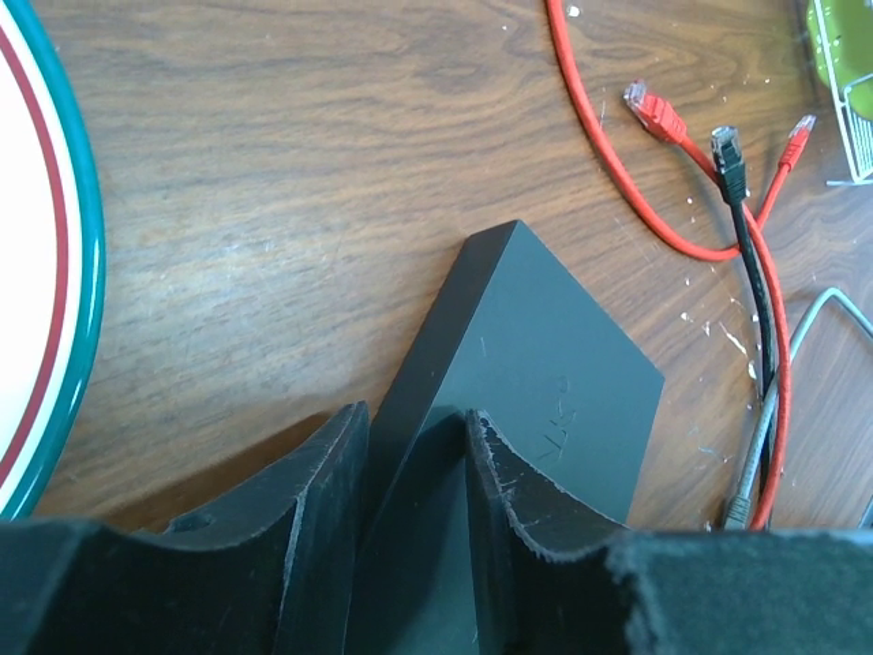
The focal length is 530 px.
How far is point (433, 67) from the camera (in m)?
0.19
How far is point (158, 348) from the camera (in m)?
0.13
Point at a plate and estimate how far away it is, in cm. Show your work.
Position in the image: (52, 262)
Edges: (52, 47), (52, 470)
Span in the image = 470 − 47 = 423 px
Physical span ≈ 7.8 cm
Depth = focal length × physical span / span in the image = 530 × 7.8 / 423 = 9.8 cm
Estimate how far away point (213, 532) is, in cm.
6.7
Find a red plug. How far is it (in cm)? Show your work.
Position in the image: (652, 109)
Edges: (644, 125), (668, 101)
Span in the image = √((668 − 644)² + (125 − 101)²) = 34 px
Physical span ≈ 1.8 cm
Depth = focal length × physical span / span in the image = 530 × 1.8 / 34 = 28.1 cm
